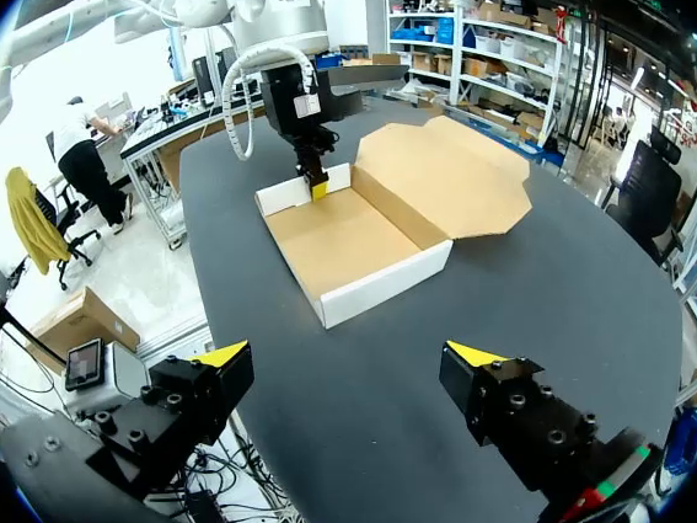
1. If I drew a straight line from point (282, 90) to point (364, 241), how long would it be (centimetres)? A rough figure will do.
Around 20 cm
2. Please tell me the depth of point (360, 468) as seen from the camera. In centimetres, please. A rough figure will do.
Around 14 cm
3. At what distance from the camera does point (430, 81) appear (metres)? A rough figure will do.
Around 2.89 m
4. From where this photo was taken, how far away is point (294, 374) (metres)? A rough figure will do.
Around 0.20 m
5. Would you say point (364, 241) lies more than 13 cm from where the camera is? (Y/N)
Y
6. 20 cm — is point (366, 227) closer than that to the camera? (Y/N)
N
